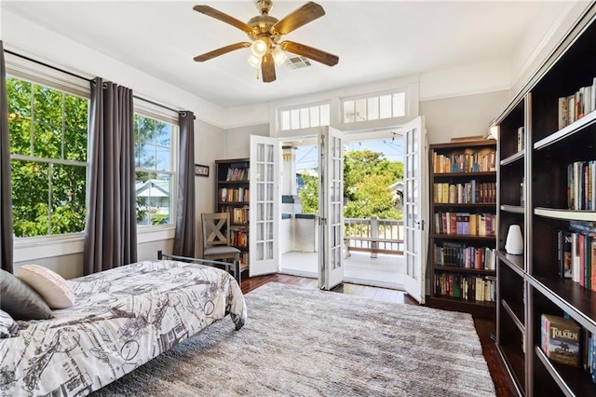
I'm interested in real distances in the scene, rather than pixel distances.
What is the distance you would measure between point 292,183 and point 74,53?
5.35m

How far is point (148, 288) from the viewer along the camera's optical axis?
2102mm

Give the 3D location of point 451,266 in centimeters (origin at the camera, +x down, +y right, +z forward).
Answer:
(78, 177, 329)

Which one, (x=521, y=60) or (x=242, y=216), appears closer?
(x=521, y=60)

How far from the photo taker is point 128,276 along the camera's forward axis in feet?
8.03

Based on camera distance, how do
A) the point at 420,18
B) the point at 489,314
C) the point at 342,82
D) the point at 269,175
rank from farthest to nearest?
1. the point at 269,175
2. the point at 342,82
3. the point at 489,314
4. the point at 420,18

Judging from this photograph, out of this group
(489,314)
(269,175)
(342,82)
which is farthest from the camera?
(269,175)

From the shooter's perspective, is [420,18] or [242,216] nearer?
[420,18]

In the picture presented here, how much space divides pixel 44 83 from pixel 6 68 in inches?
11.2

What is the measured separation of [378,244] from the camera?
5.96 meters

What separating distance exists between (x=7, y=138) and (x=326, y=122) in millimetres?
3534

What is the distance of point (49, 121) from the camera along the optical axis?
113 inches

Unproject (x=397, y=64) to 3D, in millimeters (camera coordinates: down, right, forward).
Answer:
(-1603, 1190, 3414)

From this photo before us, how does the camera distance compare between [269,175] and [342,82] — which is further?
[269,175]

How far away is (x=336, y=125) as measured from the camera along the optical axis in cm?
422

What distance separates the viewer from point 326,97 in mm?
4289

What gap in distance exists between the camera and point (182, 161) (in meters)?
4.15

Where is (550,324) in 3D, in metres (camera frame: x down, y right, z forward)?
(0.65, 1.30, 1.46)

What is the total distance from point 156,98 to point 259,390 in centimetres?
364

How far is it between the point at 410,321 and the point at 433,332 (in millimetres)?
265

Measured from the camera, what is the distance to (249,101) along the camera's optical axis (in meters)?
4.73

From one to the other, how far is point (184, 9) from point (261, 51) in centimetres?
85

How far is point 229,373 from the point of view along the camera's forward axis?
1.95 metres
